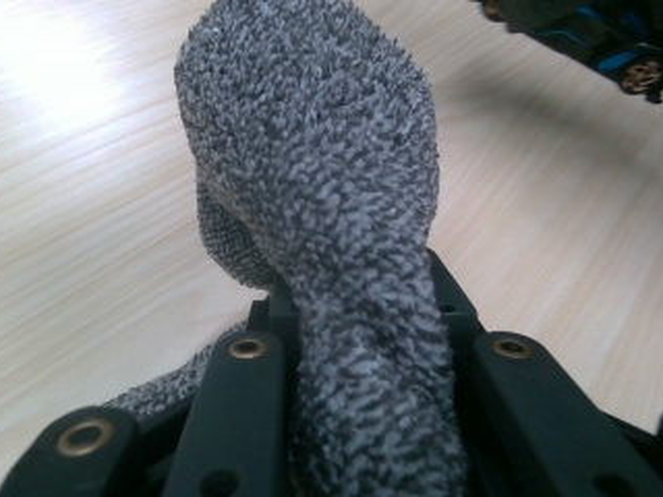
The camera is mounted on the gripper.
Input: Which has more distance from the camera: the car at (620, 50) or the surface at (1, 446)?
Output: It's the car at (620, 50).
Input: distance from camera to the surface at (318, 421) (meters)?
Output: The surface at (318, 421) sits about 0.07 meters away.
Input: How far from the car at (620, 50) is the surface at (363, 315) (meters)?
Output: Somewhere around 0.26 meters.
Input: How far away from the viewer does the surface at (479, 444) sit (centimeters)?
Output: The camera is 7 centimeters from the surface at (479, 444).
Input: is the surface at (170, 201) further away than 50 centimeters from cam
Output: No
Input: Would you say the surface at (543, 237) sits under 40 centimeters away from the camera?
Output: Yes
